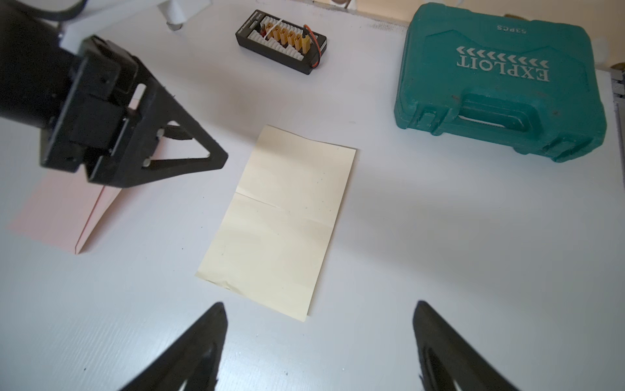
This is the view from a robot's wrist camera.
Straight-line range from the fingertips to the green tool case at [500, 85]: 34.3 centimetres.
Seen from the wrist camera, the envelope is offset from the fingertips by 35.0 centimetres to the left.
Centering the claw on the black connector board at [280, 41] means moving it 6.3 centimetres to the left and 13.6 centimetres up.
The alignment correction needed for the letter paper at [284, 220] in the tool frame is 4.3 centimetres to the left and 7.0 centimetres down.
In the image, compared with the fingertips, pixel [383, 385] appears lower.
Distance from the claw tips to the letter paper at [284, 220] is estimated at 19.6 centimetres.
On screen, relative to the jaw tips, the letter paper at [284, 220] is higher.
